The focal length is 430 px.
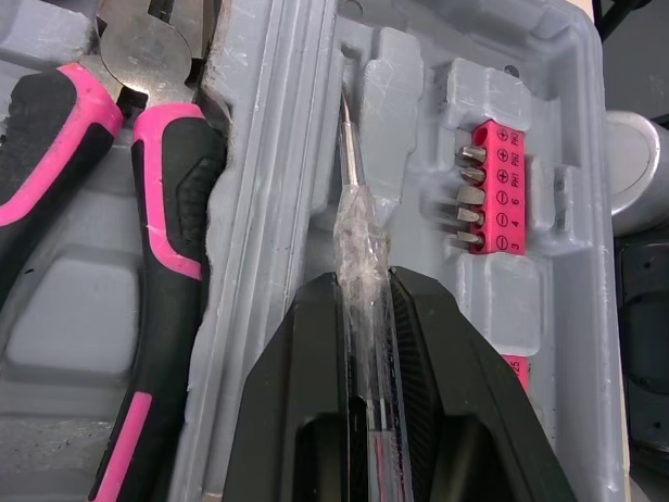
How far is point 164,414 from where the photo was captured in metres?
0.089

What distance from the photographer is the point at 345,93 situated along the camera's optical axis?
12.4cm

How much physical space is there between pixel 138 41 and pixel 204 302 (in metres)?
0.067

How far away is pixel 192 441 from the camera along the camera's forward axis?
0.089 m

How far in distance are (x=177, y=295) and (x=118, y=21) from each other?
0.070 metres

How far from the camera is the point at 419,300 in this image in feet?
0.260

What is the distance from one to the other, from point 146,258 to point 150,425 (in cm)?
3.5

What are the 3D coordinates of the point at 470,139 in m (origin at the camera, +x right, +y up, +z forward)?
(0.045, 0.037, 0.140)

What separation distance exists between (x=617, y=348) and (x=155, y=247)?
0.132 metres

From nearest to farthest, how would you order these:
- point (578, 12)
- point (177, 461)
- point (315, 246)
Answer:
1. point (177, 461)
2. point (315, 246)
3. point (578, 12)

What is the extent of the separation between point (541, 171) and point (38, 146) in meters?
0.140

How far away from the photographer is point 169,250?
94 millimetres

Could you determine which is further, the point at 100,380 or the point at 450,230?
the point at 450,230

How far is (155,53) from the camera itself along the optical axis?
105mm

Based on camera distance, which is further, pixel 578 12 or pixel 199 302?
pixel 578 12

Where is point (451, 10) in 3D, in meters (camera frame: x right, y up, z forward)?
(0.041, 0.084, 0.147)

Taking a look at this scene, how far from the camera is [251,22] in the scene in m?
0.112

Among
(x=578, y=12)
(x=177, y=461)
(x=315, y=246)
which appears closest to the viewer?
(x=177, y=461)

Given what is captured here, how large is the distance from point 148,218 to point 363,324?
53 millimetres

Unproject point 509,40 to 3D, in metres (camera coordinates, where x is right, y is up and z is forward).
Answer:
(0.065, 0.078, 0.156)

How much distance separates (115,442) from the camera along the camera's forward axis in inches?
3.37

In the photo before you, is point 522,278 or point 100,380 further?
point 522,278

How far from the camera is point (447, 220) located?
13.4cm
